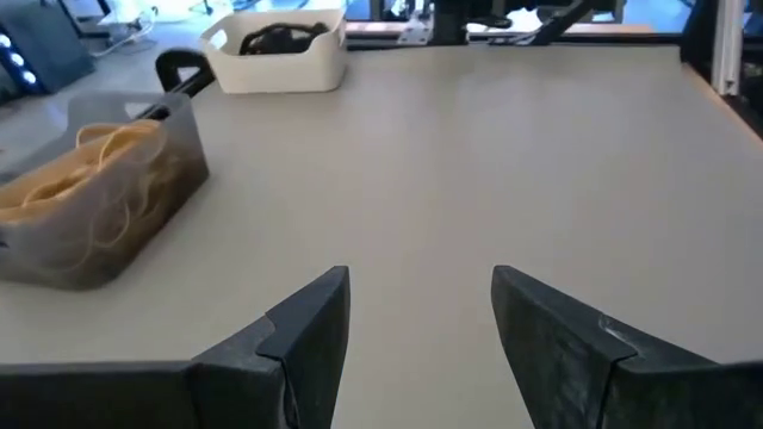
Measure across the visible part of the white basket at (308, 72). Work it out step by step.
Real size ≈ 19.2 cm
Opposite edges: (206, 53), (345, 49)
Apparent size = √((345 − 206)² + (53 − 49)²) = 139 px
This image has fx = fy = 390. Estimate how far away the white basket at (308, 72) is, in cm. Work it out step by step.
Distance from the camera = focal length × real size / apparent size = 390 × 19.2 / 139 = 53.9 cm
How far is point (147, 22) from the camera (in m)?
3.472
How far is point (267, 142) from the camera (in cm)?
46.1
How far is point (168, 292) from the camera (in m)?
0.304
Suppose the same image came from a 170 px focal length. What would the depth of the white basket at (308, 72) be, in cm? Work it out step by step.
Distance from the camera = focal length × real size / apparent size = 170 × 19.2 / 139 = 23.5 cm
